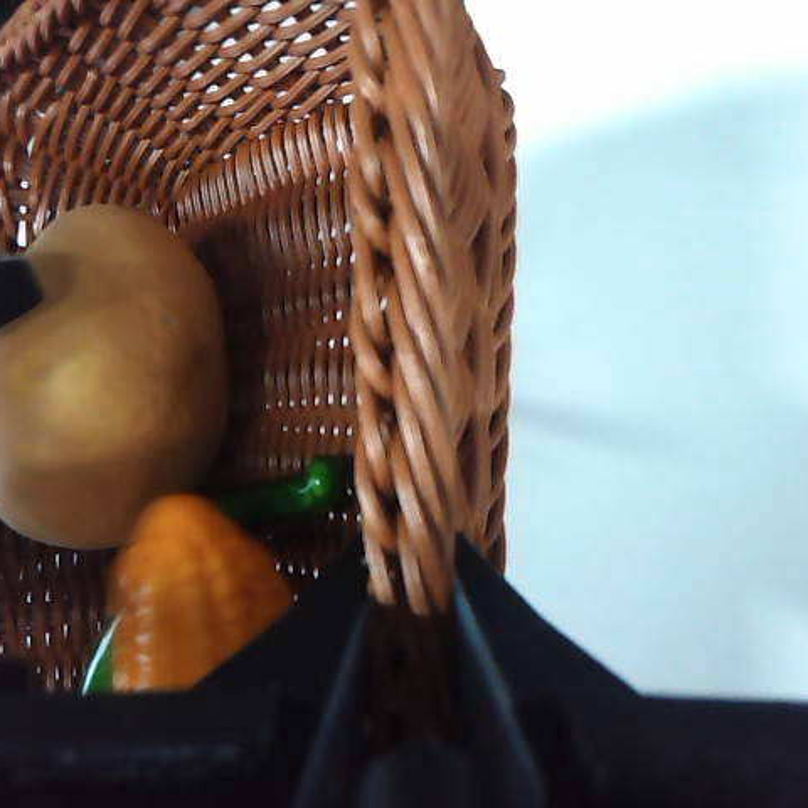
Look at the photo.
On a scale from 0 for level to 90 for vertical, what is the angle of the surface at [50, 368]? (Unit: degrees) 39°
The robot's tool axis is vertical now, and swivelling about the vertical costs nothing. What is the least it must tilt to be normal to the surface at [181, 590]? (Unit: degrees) 41°
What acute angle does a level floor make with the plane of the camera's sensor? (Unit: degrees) 40°
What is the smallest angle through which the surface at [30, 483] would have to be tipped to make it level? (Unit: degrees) 51°
